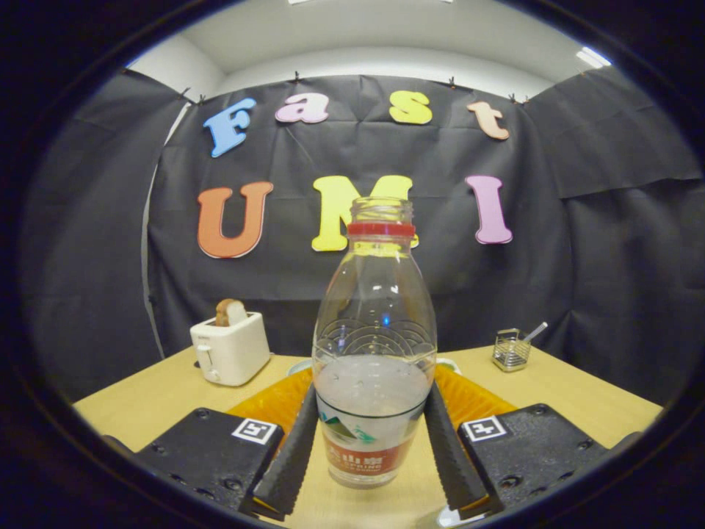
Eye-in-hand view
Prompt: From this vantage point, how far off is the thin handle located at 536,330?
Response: approximately 43.9 centimetres

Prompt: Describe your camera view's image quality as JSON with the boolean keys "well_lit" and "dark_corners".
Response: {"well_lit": true, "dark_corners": true}

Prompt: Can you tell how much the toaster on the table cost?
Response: No, I can't tell the toaster's price from what I see.

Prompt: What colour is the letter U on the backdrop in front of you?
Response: The letter U is orange-red.

